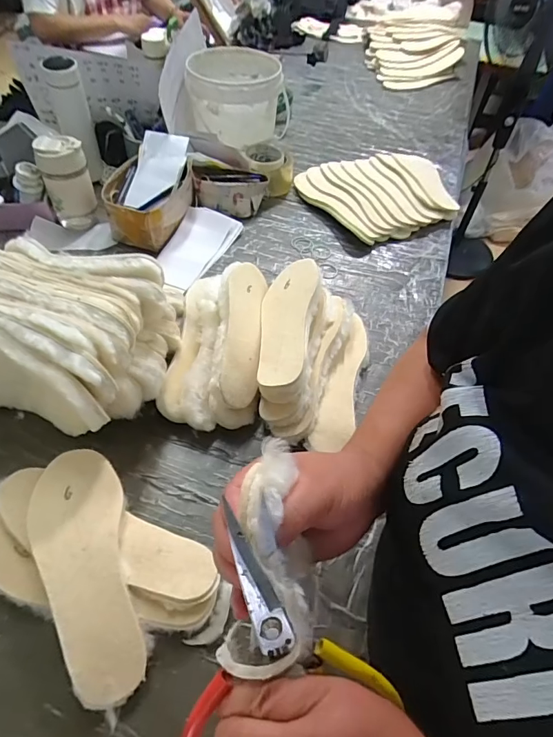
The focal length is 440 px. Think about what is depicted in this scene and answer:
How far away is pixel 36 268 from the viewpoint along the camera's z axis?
544 millimetres

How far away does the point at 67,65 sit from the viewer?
0.783 m

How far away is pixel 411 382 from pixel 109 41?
148.2cm

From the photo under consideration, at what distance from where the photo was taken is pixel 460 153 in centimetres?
114.1

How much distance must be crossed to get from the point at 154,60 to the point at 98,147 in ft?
0.673

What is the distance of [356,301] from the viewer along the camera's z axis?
800 mm

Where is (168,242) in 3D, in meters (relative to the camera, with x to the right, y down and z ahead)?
(-0.210, -0.245, 0.850)

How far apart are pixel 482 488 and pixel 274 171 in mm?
884

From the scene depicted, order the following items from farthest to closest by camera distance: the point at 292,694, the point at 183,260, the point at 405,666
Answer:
the point at 183,260
the point at 405,666
the point at 292,694

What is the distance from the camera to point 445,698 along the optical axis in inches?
8.78

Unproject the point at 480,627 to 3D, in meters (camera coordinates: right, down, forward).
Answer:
(0.103, 0.132, 0.222)

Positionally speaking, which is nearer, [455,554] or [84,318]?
[455,554]

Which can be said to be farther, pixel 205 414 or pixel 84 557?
pixel 205 414

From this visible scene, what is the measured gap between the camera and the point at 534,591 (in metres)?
0.209

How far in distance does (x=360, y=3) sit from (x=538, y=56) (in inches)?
27.60

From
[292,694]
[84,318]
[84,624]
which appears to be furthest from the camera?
[84,318]

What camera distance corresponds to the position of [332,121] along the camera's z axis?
1.230 m

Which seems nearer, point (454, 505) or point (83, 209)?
point (454, 505)

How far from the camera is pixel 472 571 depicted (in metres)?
0.234

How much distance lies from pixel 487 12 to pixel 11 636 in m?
2.180

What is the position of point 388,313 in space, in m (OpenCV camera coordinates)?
(0.200, -0.098, 0.779)

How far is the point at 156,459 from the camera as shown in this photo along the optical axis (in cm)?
57.9

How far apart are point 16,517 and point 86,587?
0.427 feet
